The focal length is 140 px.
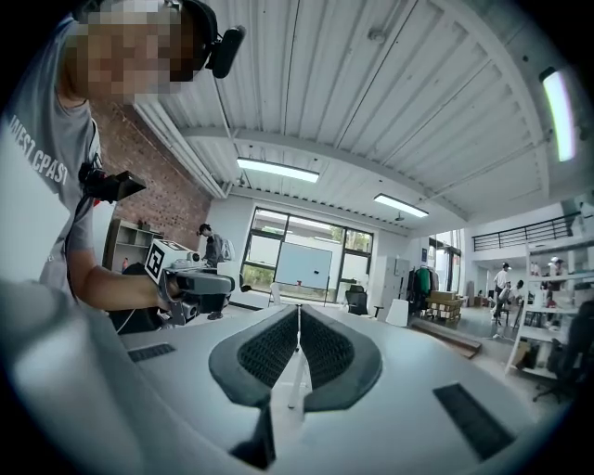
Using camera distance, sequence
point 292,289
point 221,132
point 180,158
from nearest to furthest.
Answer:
point 221,132
point 180,158
point 292,289

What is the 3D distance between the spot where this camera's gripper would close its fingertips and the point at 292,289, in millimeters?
3567

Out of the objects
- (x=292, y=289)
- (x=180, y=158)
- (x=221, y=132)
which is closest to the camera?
(x=221, y=132)

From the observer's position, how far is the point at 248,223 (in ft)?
11.014

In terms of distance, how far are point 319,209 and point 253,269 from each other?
7.575 feet

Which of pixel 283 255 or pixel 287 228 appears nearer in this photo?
pixel 283 255

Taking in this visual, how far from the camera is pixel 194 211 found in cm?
263.8

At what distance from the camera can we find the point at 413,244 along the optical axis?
3903mm

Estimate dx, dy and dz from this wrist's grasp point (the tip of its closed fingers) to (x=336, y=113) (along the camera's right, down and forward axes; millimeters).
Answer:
(431, -1388, 1103)

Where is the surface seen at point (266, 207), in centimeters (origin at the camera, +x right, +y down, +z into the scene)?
(-80.2, -75.3, 357.9)

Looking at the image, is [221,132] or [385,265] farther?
[385,265]

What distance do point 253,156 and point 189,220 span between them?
1.890 m

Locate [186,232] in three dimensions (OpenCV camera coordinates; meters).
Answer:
(-2.324, -0.076, 2.476)

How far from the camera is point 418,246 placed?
12.879 feet

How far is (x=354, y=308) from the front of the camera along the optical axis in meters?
2.619

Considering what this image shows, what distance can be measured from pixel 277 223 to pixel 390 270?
3186 millimetres

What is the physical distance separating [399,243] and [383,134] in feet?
11.992

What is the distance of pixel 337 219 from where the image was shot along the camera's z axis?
3.729m

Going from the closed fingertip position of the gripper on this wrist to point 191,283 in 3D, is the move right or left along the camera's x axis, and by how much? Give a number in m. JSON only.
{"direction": "left", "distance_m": 0.161}

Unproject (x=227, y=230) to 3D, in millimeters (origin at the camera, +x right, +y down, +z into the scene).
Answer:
(-1712, -135, 3239)

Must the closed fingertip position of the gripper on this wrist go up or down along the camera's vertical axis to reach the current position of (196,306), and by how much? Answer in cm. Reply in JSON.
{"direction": "down", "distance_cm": 8.0}

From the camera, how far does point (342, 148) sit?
1.689 metres

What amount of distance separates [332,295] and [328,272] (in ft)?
3.206

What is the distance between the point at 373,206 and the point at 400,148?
5.891ft

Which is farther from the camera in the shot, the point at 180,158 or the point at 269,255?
the point at 269,255

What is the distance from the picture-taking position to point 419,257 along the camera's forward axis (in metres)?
3.859

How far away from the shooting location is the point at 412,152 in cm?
135.2
